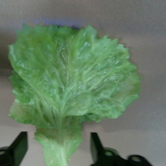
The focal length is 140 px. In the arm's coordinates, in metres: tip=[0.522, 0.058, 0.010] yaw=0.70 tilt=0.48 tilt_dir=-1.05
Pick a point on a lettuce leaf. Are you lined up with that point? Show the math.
Lettuce leaf: pixel (71, 90)
Going straight down, the gripper lands at: (59, 138)
Gap right in the image ≈ 0.014 m
Gap up in the image ≈ 0.071 m
Image right, in the arm's axes = (cos(yaw), sin(yaw)) = (cos(0.70), sin(0.70)) = (0.765, 0.644)
Image up, in the arm's axes = (-sin(yaw), cos(yaw)) = (-0.644, 0.765)
Move = gap right * image right + gap up * image up = 0.014 * (0.765, 0.644) + 0.071 * (-0.644, 0.765) = (-0.035, 0.063) m
New position = tip + move = (0.522, 0.058) + (-0.035, 0.063) = (0.487, 0.121) m
Length of the move = sqrt((-0.035)^2 + 0.063^2) = 0.072 m
Lined up (within 0.02 m)? 0.072 >= 0.02, so no
